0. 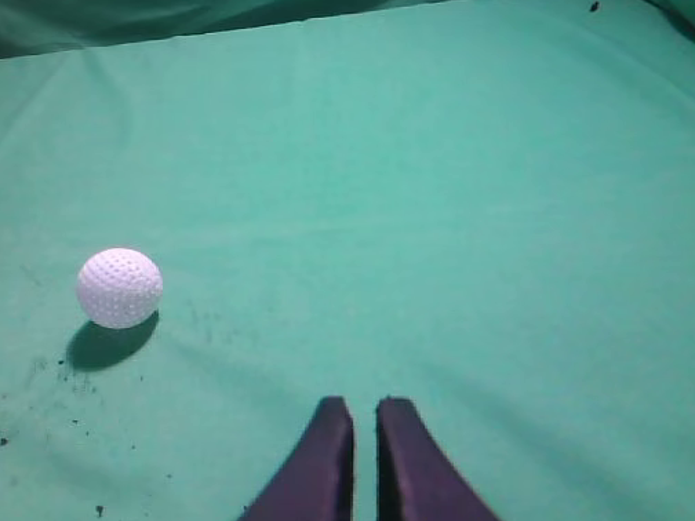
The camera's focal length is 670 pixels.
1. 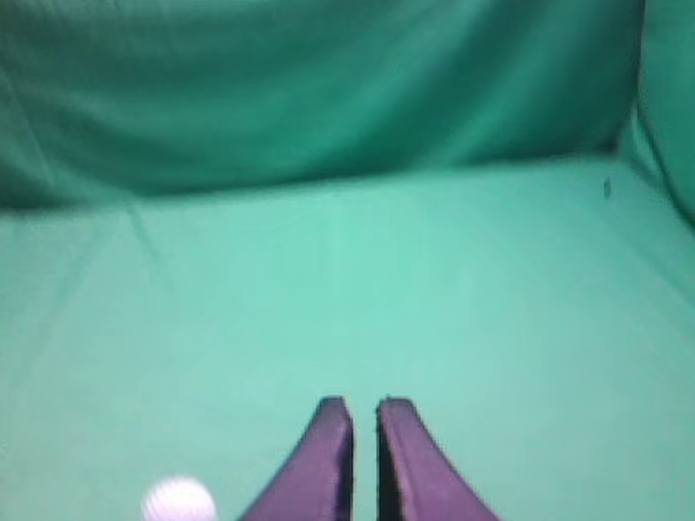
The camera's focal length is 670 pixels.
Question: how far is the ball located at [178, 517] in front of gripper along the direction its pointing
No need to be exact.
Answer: About 0.17 meters

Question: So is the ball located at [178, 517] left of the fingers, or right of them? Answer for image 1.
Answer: Left

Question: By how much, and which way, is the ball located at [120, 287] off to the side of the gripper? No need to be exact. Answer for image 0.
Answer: Left by 0.11 meters

